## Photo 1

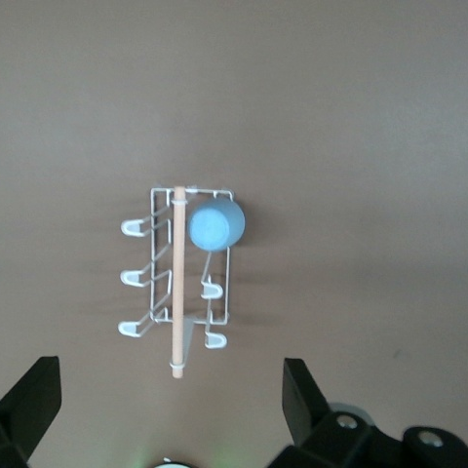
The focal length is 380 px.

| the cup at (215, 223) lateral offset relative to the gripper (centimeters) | right by 3.6 |
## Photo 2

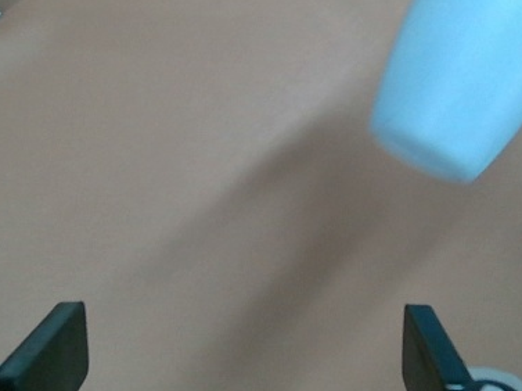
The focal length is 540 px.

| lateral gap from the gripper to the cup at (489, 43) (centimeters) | right by 11.2 |
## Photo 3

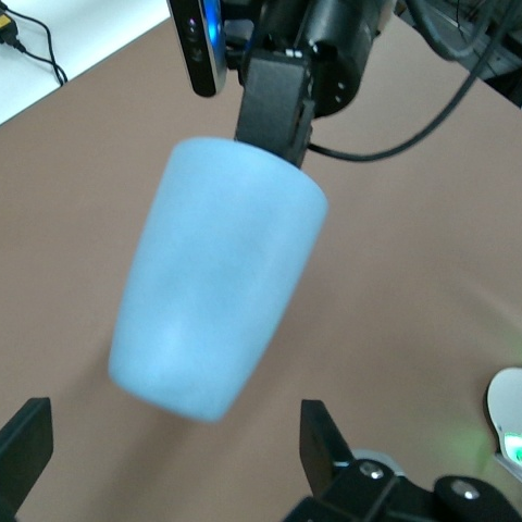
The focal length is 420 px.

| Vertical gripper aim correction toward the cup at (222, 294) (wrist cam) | up |
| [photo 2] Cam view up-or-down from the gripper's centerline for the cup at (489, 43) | up |
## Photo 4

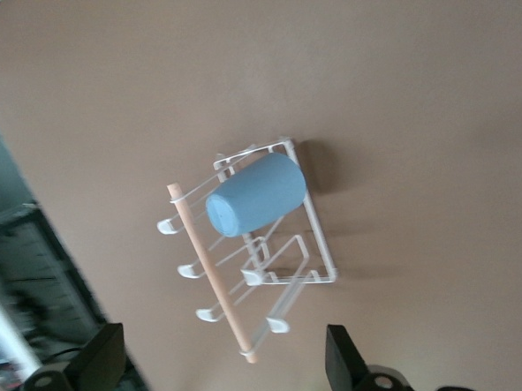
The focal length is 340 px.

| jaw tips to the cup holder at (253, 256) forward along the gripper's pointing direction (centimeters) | 41.9 |
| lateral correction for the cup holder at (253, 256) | right |
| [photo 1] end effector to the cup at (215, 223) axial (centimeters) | 31.1 |
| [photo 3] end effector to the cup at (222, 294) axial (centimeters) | 3.1 |
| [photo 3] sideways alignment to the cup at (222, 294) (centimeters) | right by 1.9 |
